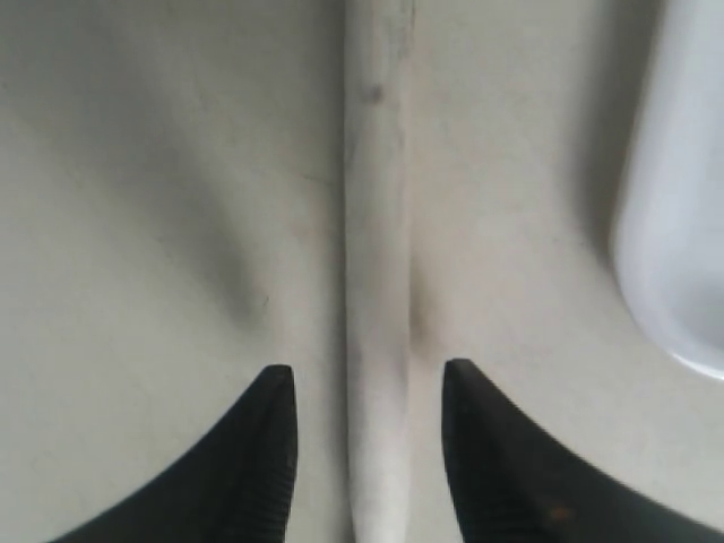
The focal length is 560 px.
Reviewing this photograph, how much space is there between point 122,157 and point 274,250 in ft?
0.136

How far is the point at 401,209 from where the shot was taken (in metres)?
0.127

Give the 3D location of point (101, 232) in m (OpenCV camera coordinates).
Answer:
(-0.063, -0.004, 0.137)

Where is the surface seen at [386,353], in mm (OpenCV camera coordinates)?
(6, 25, 134)

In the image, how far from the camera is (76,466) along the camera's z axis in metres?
0.151

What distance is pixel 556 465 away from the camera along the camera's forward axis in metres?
0.077

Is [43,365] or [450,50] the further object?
[43,365]

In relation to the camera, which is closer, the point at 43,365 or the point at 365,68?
the point at 365,68

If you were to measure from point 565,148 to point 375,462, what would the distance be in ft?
0.280

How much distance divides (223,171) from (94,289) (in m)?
0.045

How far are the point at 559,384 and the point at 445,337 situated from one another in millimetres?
30

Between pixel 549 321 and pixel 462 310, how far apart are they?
21 millimetres

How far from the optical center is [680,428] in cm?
13.6

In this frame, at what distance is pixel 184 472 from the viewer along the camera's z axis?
7.8cm

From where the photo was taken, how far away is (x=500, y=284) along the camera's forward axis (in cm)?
13.2

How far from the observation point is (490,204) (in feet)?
0.420

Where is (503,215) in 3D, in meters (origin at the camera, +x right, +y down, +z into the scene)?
(0.033, -0.008, 0.128)

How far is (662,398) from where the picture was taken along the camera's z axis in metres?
0.135

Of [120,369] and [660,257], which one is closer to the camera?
[660,257]

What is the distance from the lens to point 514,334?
13.4 cm
